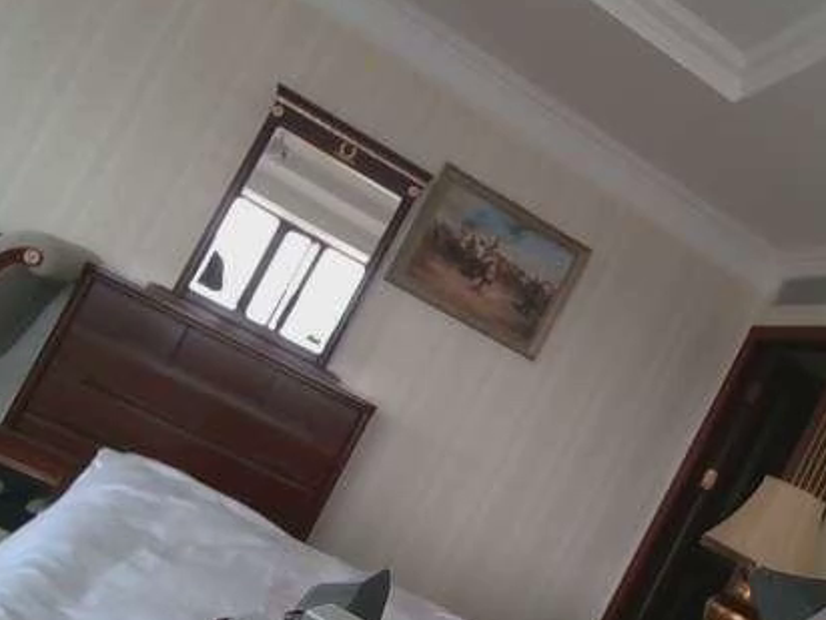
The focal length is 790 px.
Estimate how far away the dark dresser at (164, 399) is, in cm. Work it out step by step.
Physical size ≈ 111.8 cm
Edge pixels: (48, 341), (333, 484)
Size in pixels = √((333 - 48)² + (484 - 341)²) = 319 px
Depth = focal length × physical size / size in pixels = 790 × 111.8 / 319 = 276.9 cm
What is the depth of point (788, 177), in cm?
324.9
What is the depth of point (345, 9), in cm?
335.4
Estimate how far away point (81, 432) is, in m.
2.809
